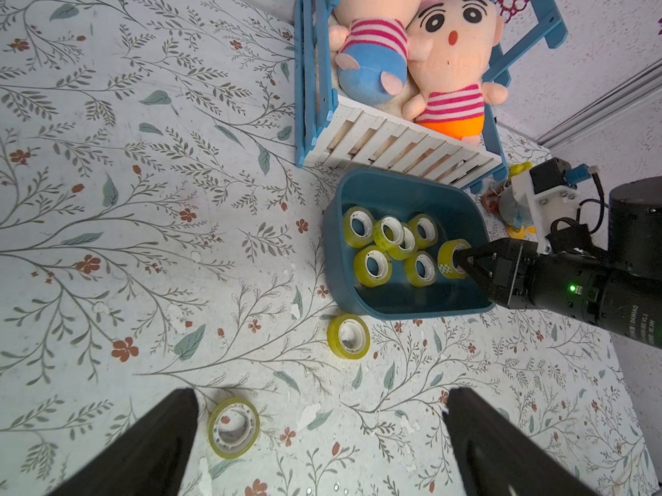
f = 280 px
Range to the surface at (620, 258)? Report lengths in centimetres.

The camera sees the surface at (620, 258) at a depth of 23.4 centimetres.

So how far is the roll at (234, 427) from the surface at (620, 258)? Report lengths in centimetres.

Straight-line distance, the roll at (234, 427) to the surface at (620, 258): 36.0 centimetres.

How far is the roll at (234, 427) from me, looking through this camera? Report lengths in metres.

From the lens, the roll at (234, 427) is about 0.252 metres away.

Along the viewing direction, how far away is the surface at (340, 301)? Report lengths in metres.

The surface at (340, 301) lies at roughly 0.322 metres from the camera.

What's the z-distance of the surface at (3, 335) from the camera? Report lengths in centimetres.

The distance from the camera to the surface at (3, 335) is 20.4 centimetres.

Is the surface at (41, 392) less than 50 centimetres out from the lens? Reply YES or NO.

YES

